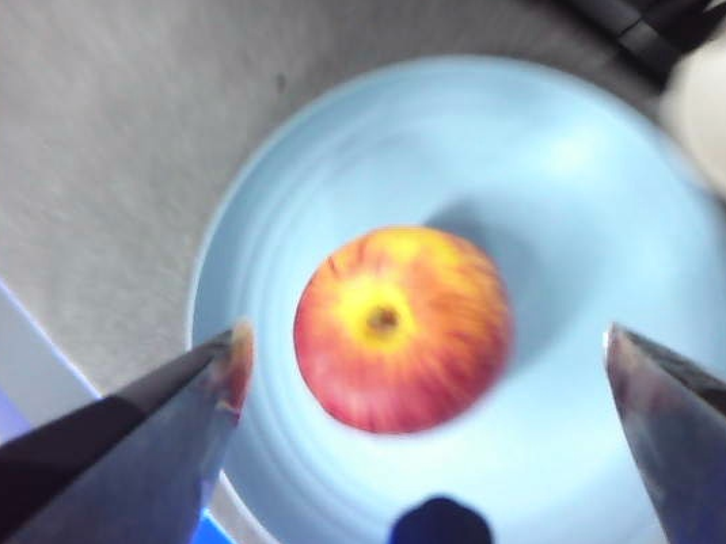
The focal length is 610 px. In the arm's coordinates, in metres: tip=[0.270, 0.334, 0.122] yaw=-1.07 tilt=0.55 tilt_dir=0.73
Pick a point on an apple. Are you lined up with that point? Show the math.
Apple: pixel (400, 326)
Spot straight below the gripper: (449, 336)
Gap right in the picture ≈ -0.016 m
Gap up in the picture ≈ 0.003 m
Picture right, in the arm's axes = (cos(yaw), sin(yaw)) = (cos(-1.07), sin(-1.07)) = (0.480, -0.877)
Picture up, in the arm's axes = (-sin(yaw), cos(yaw)) = (0.877, 0.480)
Move = gap right * picture right + gap up * picture up = -0.016 * (0.480, -0.877) + 0.003 * (0.877, 0.480) = (-0.005, 0.015) m
Target = tip + move = (0.270, 0.334) + (-0.005, 0.015) = (0.265, 0.349) m
Length of the move = sqrt((-0.005)^2 + 0.015^2) = 0.016 m
Lined up (within 0.02 m)? 0.016 < 0.02, so yes
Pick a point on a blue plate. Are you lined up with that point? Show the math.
Blue plate: pixel (597, 210)
Spot straight below the gripper: (449, 336)
Gap right in the picture ≈ 0.051 m
Gap up in the picture ≈ 0.047 m
Picture right, in the arm's axes = (cos(yaw), sin(yaw)) = (cos(-1.07), sin(-1.07)) = (0.480, -0.877)
Picture up, in the arm's axes = (-sin(yaw), cos(yaw)) = (0.877, 0.480)
Move = gap right * picture right + gap up * picture up = 0.051 * (0.480, -0.877) + 0.047 * (0.877, 0.480) = (0.066, -0.022) m
Target = tip + move = (0.270, 0.334) + (0.066, -0.022) = (0.336, 0.312) m
Length of the move = sqrt(0.066^2 + (-0.022)^2) = 0.070 m
Lined up (within 0.02 m)? 0.070 >= 0.02, so no
